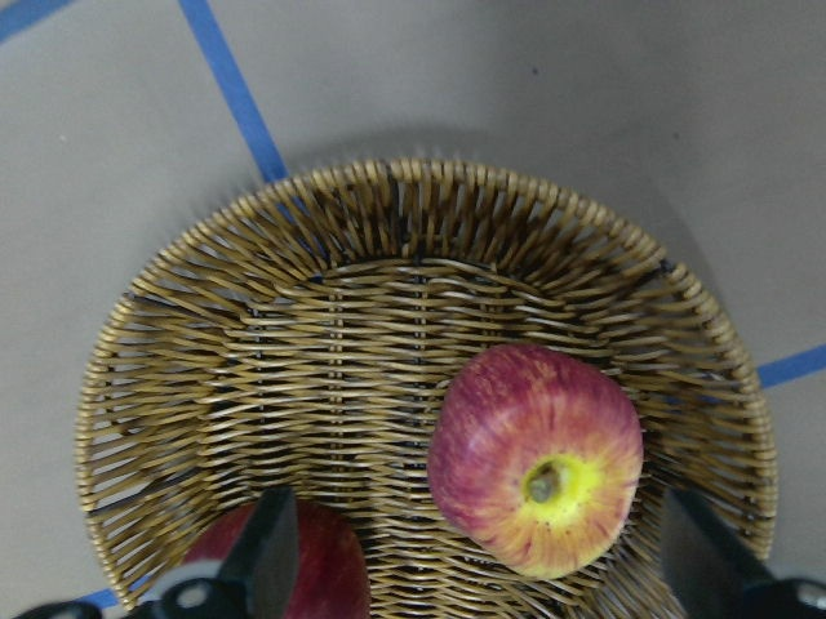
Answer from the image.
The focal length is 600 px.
**Question:** Would you mind estimating how wide the apple at x=534, y=454 is?
[1] 25.2 centimeters
[2] 6.2 centimeters
[3] 9.9 centimeters
[4] 15.8 centimeters
**Answer:** 2

**Question:** camera to the apple at x=534, y=454 distance pls
[1] 11.2 centimeters
[2] 7.3 centimeters
[3] 17.2 centimeters
[4] 4.7 centimeters
**Answer:** 3

